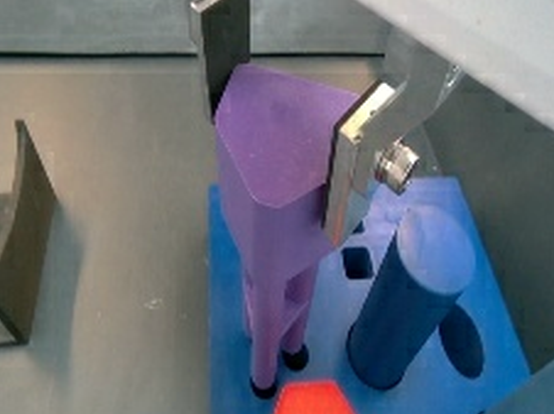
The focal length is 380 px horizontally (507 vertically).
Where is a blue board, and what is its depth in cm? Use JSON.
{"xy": [437, 407], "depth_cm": 25.7}
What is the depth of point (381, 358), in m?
0.236
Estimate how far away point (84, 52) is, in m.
0.472
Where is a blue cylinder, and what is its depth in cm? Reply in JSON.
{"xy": [427, 263], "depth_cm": 18.7}
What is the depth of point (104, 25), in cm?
47.0
